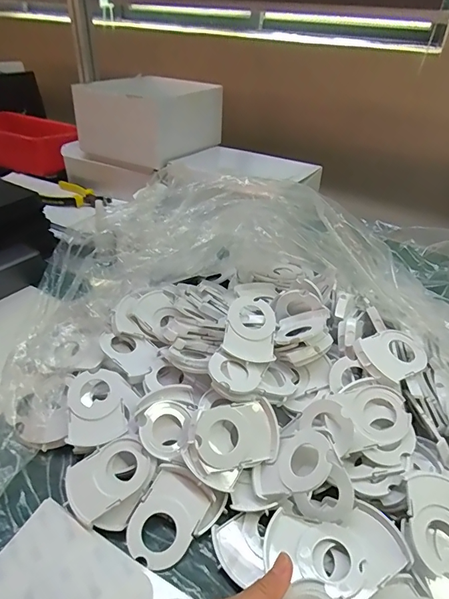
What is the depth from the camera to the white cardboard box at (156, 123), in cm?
84.5
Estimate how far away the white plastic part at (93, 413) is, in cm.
41.5
